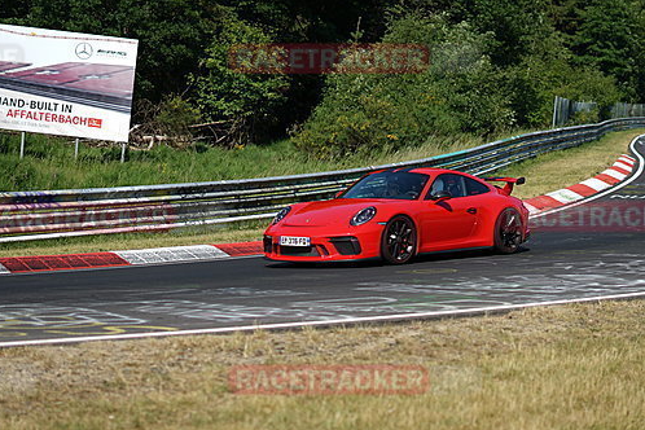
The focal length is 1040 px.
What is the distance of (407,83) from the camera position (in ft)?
128

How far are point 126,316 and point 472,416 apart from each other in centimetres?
461

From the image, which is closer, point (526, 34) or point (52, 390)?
point (52, 390)

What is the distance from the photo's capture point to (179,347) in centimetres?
786

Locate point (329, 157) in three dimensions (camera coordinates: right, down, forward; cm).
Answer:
(21, -168, 3052)

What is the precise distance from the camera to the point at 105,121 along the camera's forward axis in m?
25.8

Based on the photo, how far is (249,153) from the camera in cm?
4176

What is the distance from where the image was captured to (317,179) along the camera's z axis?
20.3 m

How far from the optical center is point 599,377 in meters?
6.92

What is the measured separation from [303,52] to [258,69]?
4179mm

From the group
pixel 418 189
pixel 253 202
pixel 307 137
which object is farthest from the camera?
pixel 307 137

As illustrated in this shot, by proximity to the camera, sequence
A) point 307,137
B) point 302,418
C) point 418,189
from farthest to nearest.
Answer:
point 307,137, point 418,189, point 302,418

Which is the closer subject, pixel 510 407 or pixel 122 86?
pixel 510 407

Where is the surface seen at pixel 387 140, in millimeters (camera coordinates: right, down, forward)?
(1943, -2207, 30886)

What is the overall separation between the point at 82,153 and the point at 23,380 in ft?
76.9

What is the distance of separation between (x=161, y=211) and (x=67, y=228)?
1674 millimetres

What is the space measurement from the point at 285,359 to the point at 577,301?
4.21 meters

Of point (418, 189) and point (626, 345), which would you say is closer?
point (626, 345)

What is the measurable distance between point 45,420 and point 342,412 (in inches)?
65.5

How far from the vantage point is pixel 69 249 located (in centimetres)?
1686

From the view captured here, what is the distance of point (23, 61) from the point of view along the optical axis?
2534 cm

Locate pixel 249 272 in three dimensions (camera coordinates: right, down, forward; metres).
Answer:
(-0.95, 0.75, 13.51)

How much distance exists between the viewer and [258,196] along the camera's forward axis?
64.2 feet
